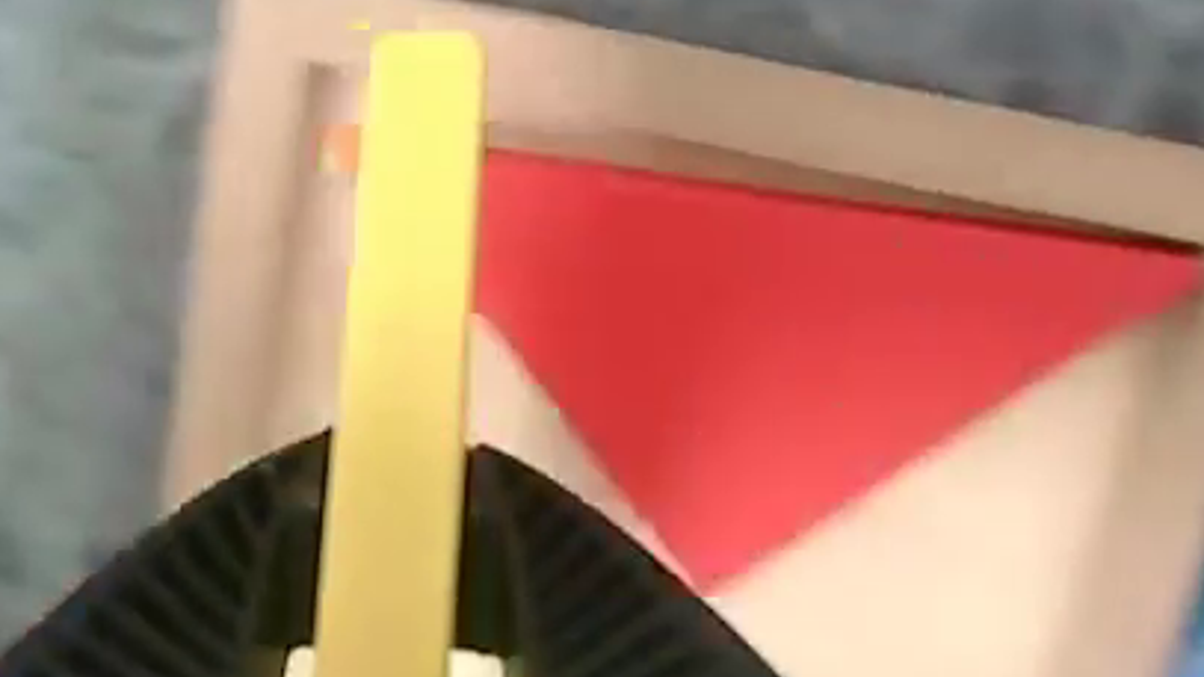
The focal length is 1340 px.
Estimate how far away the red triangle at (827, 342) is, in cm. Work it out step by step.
True span ≈ 4.0 cm
Edge pixels: (802, 531), (847, 203)
Span in the image = sqrt((847 - 802)^2 + (531 - 203)^2) = 331 px
Distance = focal length * true span / span in the image = 1340 * 4.0 / 331 = 16.2 cm
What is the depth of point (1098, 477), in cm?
15.7
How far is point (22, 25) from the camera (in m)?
0.16
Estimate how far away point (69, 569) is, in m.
0.18
